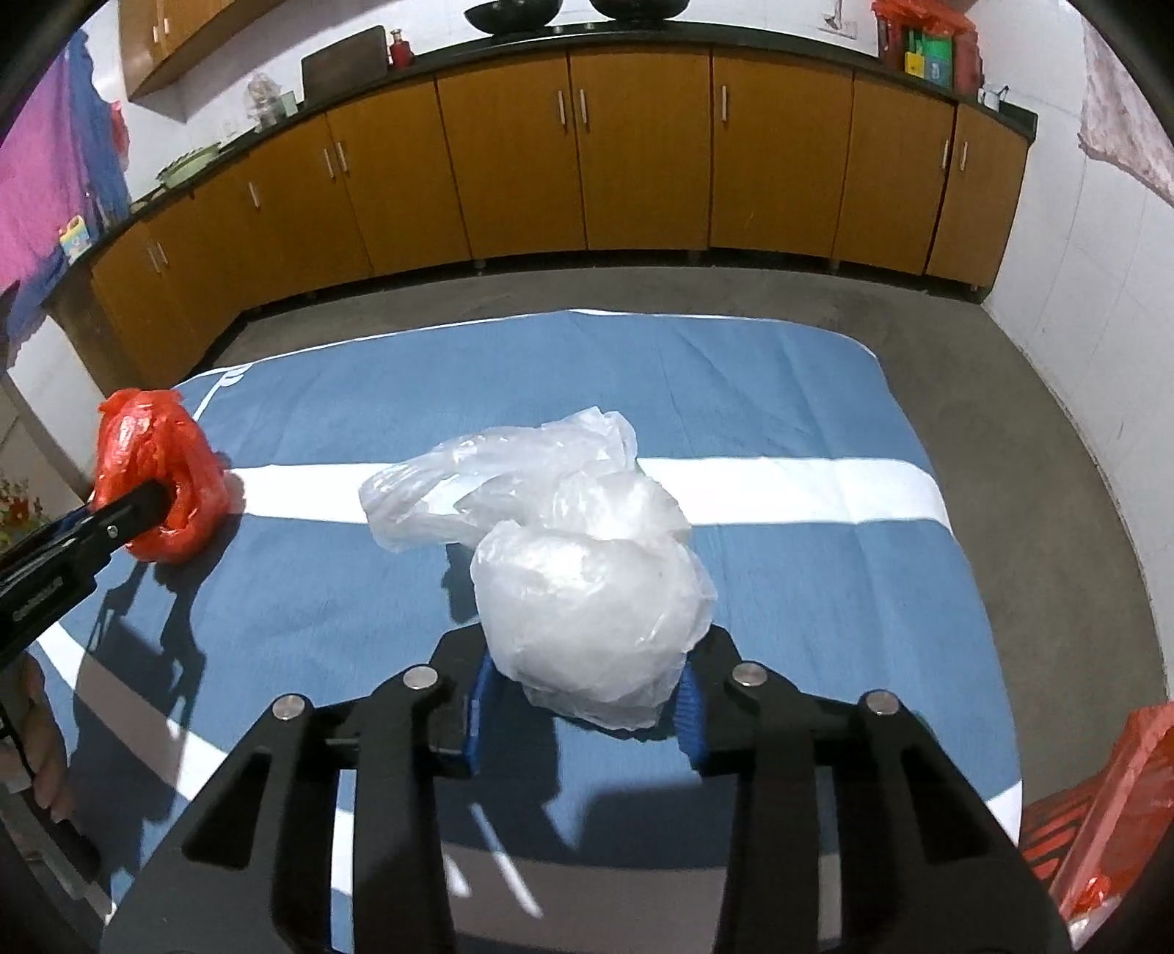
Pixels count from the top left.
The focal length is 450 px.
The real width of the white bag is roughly 49 millimetres.
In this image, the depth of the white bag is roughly 84 millimetres.
